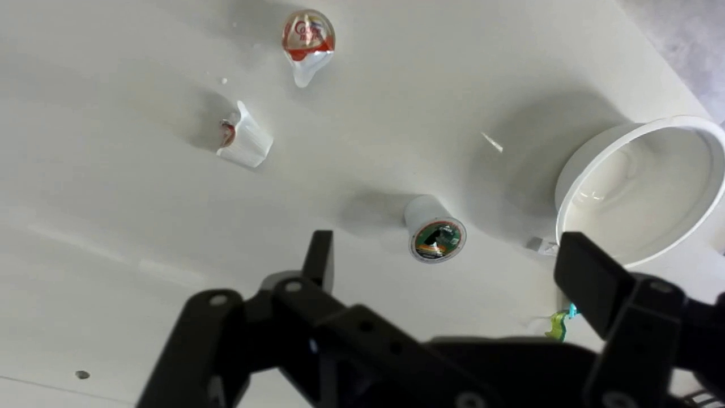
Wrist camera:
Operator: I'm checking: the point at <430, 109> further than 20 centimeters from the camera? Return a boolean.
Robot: True
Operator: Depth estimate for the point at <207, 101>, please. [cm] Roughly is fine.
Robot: Maybe 30 centimeters.
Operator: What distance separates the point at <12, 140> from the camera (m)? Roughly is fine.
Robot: Maybe 0.29 meters.
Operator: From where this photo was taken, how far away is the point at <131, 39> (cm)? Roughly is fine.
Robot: Close to 27 centimeters.
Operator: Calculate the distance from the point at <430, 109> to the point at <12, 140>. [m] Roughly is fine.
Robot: Around 0.30 meters, point to point.
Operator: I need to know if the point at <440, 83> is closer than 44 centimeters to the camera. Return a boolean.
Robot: True
